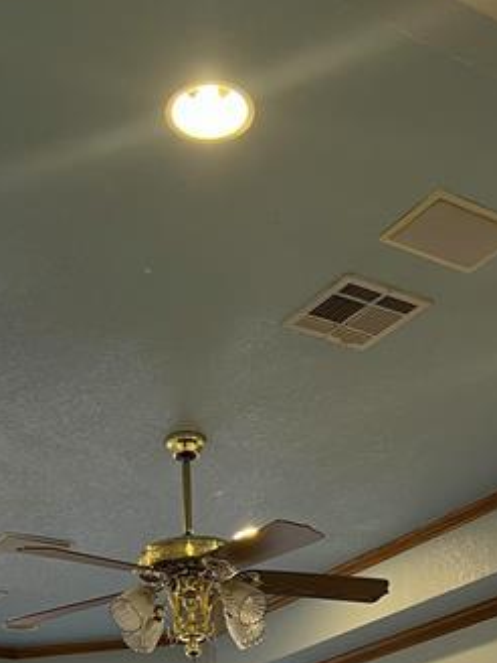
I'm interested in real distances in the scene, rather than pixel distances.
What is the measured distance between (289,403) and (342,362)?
0.80 feet

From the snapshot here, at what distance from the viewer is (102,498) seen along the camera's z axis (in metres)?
3.66

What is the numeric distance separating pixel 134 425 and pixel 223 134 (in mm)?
1240

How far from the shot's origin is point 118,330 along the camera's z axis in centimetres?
278

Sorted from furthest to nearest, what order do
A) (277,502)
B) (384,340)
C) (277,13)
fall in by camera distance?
(277,502)
(384,340)
(277,13)

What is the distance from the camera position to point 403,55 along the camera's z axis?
2062mm

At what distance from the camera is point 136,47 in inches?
78.6

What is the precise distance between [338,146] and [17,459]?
159cm

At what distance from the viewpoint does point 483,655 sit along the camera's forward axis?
408 centimetres

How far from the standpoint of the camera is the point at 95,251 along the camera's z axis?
2.49m

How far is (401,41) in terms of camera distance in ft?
6.68

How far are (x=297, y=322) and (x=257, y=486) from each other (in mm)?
1005

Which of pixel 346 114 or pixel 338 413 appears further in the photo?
pixel 338 413

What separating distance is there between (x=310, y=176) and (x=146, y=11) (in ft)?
1.78

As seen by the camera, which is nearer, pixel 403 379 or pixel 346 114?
pixel 346 114

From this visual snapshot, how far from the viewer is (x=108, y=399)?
121 inches

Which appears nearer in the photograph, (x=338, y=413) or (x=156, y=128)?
(x=156, y=128)

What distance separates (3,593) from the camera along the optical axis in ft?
14.5

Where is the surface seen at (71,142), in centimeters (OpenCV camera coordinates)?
(-33, -35, 219)

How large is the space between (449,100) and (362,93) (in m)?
0.16

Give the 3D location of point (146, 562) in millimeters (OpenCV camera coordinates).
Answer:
(-271, 612, 2938)

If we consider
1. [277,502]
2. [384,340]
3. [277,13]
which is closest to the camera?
[277,13]

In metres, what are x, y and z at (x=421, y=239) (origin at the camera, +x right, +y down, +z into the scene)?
(0.38, -0.19, 2.53)
